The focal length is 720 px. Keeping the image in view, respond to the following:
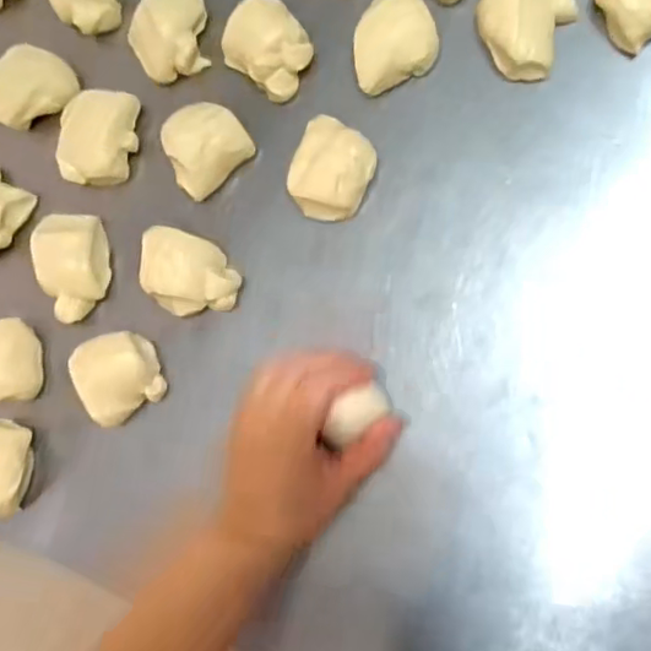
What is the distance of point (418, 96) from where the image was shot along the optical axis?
51.7 centimetres

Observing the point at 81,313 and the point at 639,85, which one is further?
the point at 81,313

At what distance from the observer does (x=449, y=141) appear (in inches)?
20.07

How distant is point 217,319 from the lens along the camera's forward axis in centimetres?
52.7

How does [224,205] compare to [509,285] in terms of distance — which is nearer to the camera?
[509,285]

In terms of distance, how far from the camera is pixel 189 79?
1.833 ft

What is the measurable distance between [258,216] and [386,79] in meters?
0.136

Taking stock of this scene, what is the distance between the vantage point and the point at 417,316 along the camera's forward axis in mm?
501

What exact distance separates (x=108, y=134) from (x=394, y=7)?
0.735 feet

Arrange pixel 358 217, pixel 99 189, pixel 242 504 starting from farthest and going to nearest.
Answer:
pixel 99 189
pixel 358 217
pixel 242 504

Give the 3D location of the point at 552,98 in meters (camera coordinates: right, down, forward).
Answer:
(0.160, -0.160, 0.494)

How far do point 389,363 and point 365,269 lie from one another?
0.226 feet

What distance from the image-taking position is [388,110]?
521mm

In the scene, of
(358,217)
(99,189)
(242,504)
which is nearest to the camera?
(242,504)

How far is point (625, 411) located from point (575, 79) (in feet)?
0.765

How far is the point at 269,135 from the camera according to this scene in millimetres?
549

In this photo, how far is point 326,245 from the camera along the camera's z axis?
520 millimetres

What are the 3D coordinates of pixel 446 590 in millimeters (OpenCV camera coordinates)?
(82, 178, 482)

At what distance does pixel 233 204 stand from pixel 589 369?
286 mm

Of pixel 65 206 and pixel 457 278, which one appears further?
pixel 65 206

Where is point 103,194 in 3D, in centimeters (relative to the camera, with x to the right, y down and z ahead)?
(-16.9, -10.1, 57.8)

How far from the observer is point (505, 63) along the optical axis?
0.484 m

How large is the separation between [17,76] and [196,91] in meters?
0.132
